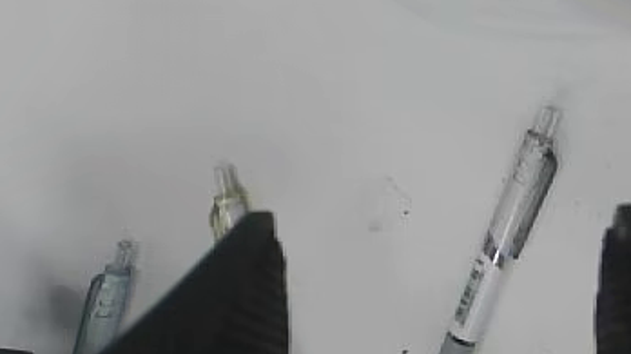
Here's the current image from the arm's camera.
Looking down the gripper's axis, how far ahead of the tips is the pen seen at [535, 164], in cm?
18.5

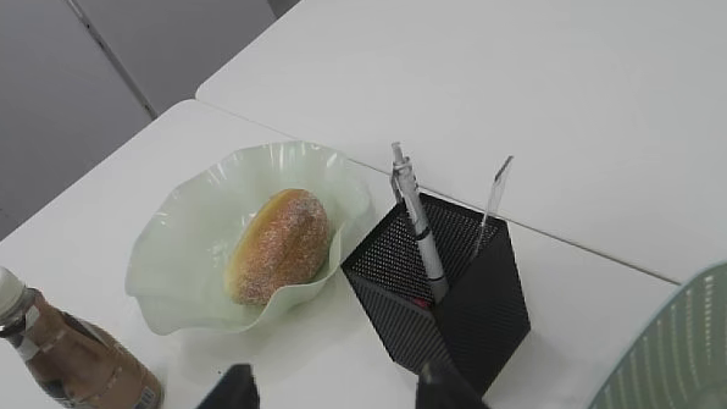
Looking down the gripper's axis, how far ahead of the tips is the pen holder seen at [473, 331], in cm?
19.7

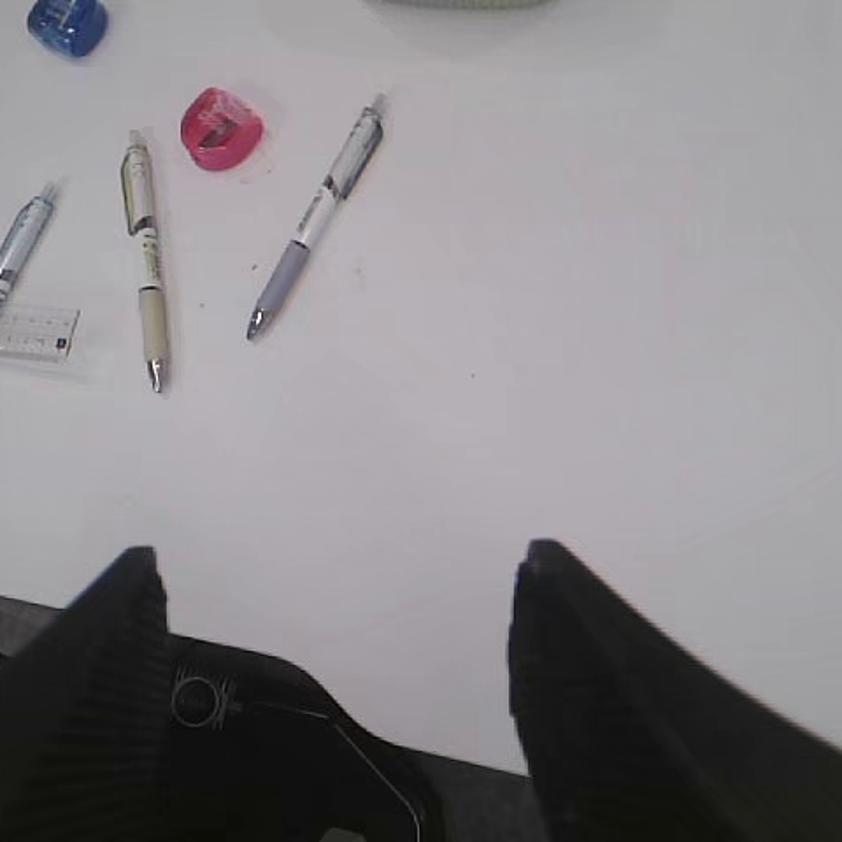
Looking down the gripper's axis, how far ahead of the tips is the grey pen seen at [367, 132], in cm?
36.4

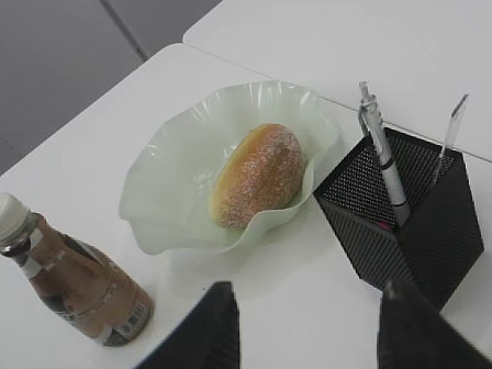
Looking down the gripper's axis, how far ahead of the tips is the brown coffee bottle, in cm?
25.2

